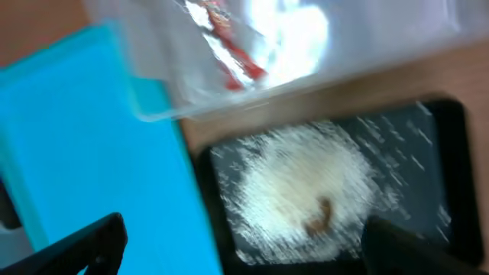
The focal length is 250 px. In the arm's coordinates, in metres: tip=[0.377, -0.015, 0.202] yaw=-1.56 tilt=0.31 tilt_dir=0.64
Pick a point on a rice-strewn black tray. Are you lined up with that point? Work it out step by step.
Rice-strewn black tray: at (438, 190)
Going straight down, the gripper lands at: (275, 135)
Offset right in the picture ~ 0.179 m
Offset up in the picture ~ -0.054 m
Picture right, in the arm's axes = (cos(yaw), sin(yaw)) = (cos(-1.56), sin(-1.56)) = (0.011, -1.000)
Picture up, in the arm's axes = (-sin(yaw), cos(yaw)) = (1.000, 0.011)
Move = offset right * picture right + offset up * picture up = 0.179 * (0.011, -1.000) + (-0.054) * (1.000, 0.011) = (-0.052, -0.180) m
New position = tip + move = (0.377, -0.015) + (-0.052, -0.180) = (0.325, -0.195) m
Length of the move = sqrt((-0.052)**2 + (-0.180)**2) = 0.187 m
Lined up (within 0.02 m)? 0.187 >= 0.02, so no
